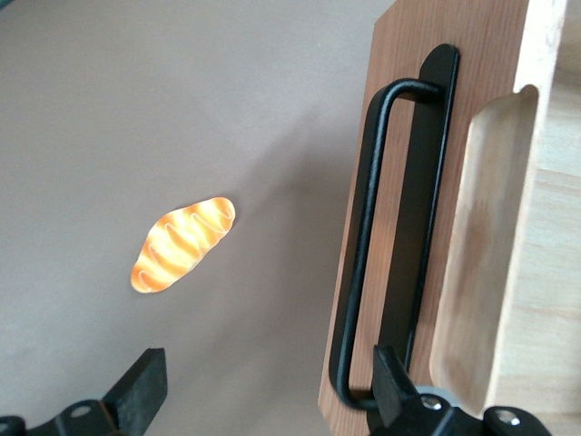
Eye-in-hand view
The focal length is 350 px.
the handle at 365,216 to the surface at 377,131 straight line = 3.9 cm
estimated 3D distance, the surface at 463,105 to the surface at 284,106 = 28.7 cm
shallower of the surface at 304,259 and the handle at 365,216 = The handle at 365,216
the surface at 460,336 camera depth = 14.8 cm
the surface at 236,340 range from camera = 42.5 cm
